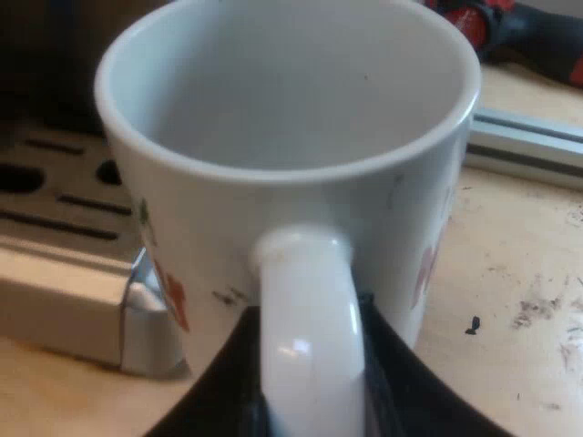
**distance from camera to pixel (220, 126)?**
Around 16.5 centimetres

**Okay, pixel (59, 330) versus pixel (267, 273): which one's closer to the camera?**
Pixel (267, 273)

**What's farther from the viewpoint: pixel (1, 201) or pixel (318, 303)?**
Pixel (1, 201)

